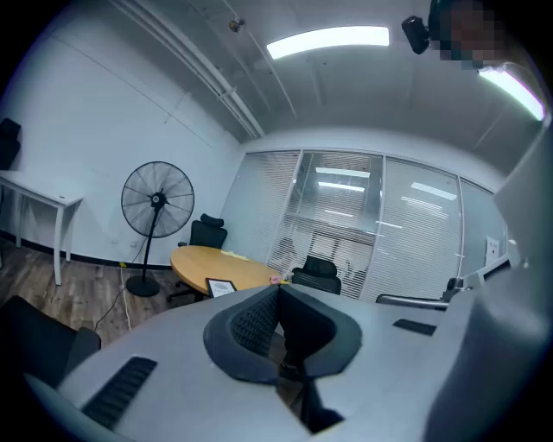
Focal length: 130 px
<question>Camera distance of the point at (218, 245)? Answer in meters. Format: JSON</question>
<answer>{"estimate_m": 1.74}</answer>
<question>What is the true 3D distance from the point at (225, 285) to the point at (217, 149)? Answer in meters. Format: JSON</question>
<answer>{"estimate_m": 2.21}</answer>
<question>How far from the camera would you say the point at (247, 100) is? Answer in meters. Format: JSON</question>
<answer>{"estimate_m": 1.96}</answer>
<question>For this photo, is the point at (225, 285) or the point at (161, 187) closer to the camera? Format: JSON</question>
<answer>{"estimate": "point at (225, 285)"}</answer>
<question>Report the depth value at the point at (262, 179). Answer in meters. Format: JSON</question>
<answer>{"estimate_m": 1.93}</answer>
